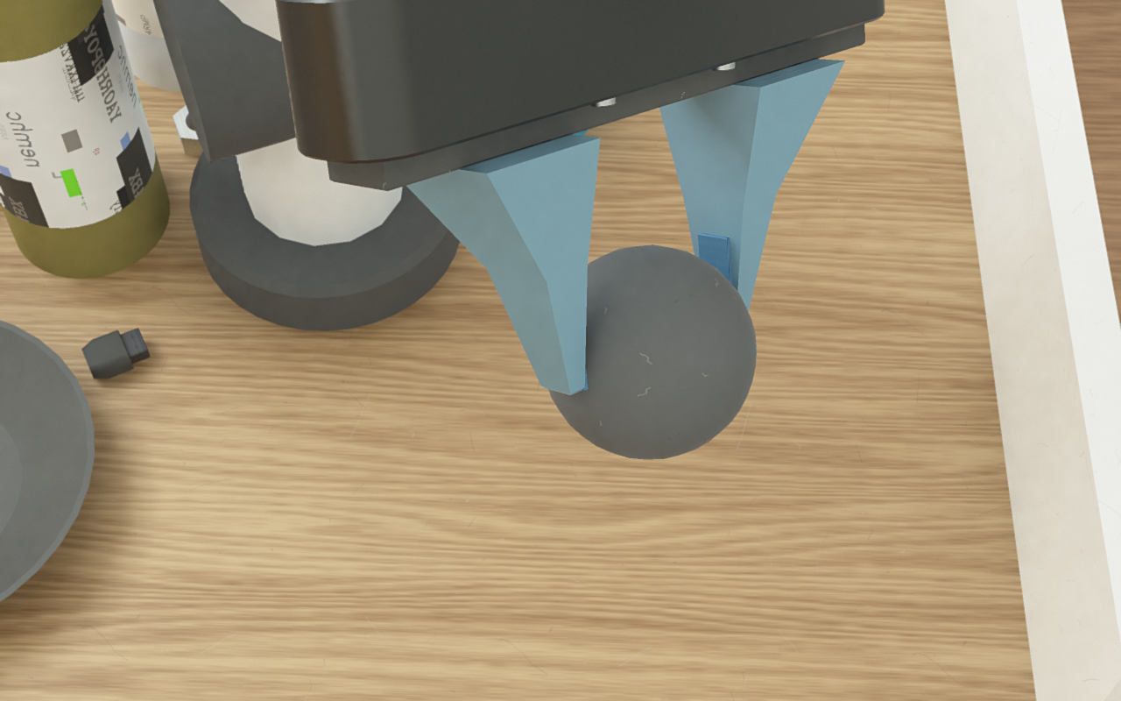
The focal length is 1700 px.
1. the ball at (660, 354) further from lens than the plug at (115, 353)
No
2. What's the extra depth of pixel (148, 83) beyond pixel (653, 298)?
54.7 cm
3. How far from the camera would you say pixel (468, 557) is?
73.2 cm
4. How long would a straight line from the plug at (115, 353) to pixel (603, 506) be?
23.3 cm
